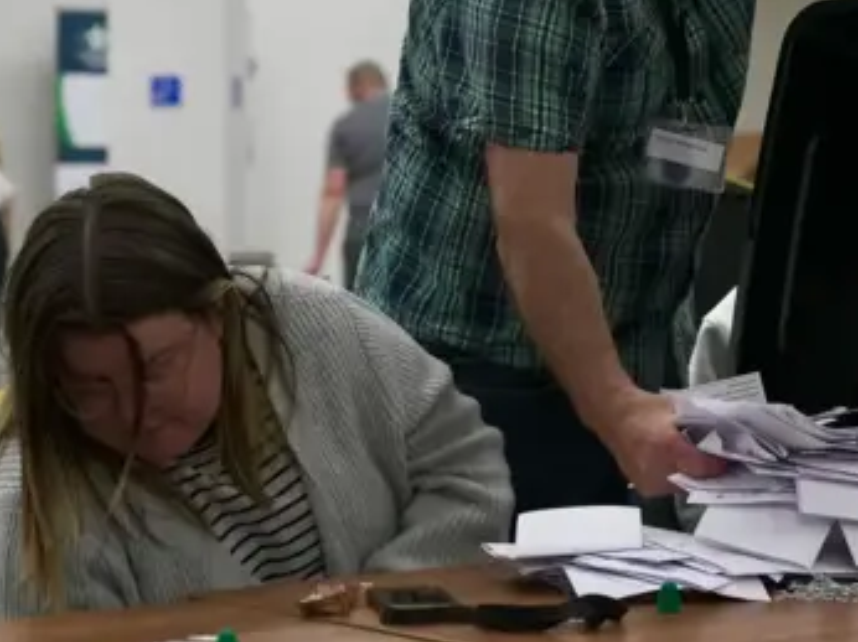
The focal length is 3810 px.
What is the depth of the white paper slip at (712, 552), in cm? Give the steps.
Opposite edges: (644, 529), (792, 572)
Physical size ≈ 11.7 cm
Apparent size = √((792 − 644)² + (572 − 529)²) = 154 px
Distance from the camera = focal length × physical size ÷ apparent size = 3810 × 11.7 ÷ 154 = 289.5 cm
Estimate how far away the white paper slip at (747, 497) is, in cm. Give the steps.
Opposite edges: (685, 497), (795, 500)
Physical size ≈ 8.6 cm
Apparent size = √((795 − 685)² + (500 − 497)²) = 110 px
Distance from the camera = focal length × physical size ÷ apparent size = 3810 × 8.6 ÷ 110 = 297.9 cm
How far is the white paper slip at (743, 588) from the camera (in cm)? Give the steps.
Opposite edges: (716, 592), (770, 595)
Physical size ≈ 4.0 cm
Apparent size = √((770 − 716)² + (595 − 592)²) = 54 px
Distance from the camera = focal length × physical size ÷ apparent size = 3810 × 4.0 ÷ 54 = 282.2 cm
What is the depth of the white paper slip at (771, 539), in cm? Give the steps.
Opposite edges: (702, 515), (824, 542)
Physical size ≈ 9.7 cm
Apparent size = √((824 − 702)² + (542 − 515)²) = 125 px
Distance from the camera = focal length × physical size ÷ apparent size = 3810 × 9.7 ÷ 125 = 295.7 cm
